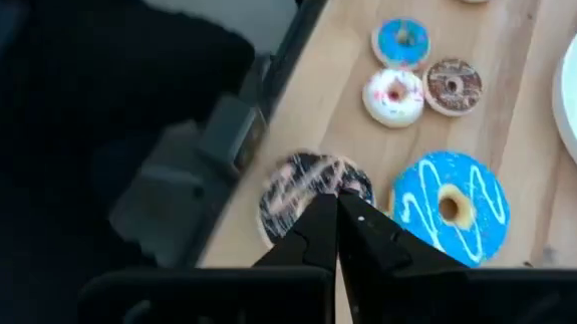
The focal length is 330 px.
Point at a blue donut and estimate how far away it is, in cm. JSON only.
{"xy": [446, 168], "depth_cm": 22.2}
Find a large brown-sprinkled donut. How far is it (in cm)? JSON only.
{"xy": [312, 174], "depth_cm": 21.3}
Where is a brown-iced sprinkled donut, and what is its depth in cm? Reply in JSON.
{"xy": [453, 81], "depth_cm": 25.3}
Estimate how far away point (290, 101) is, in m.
0.26
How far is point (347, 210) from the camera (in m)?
0.09
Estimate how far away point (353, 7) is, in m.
0.28
